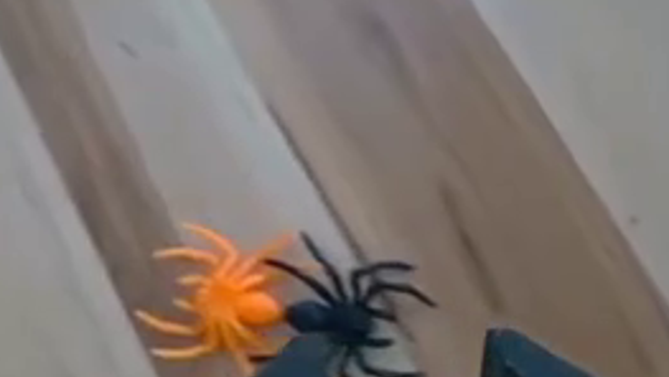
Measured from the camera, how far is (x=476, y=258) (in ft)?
0.49

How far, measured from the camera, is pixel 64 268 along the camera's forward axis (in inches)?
6.52

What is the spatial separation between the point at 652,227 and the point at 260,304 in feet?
0.24

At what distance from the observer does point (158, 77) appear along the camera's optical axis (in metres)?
0.17

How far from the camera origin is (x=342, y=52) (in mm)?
162

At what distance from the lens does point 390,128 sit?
0.518 feet

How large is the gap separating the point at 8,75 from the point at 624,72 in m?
0.12

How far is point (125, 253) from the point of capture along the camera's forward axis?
0.537 feet

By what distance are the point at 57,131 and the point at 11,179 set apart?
0.01 metres

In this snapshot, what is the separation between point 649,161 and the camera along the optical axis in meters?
0.15

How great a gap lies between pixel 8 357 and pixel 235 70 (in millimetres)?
74

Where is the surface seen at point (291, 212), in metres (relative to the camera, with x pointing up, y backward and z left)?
(-0.005, -0.158, 0.008)

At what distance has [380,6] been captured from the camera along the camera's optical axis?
16.3cm

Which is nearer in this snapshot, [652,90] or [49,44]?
[652,90]

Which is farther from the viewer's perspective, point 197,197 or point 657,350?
point 197,197

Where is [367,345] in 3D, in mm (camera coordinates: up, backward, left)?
(-29, -151, -6)

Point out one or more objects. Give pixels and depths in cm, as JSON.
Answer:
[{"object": "black spider", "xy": [354, 317], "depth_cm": 15.2}, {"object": "orange spider", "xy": [217, 304], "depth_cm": 15.7}]
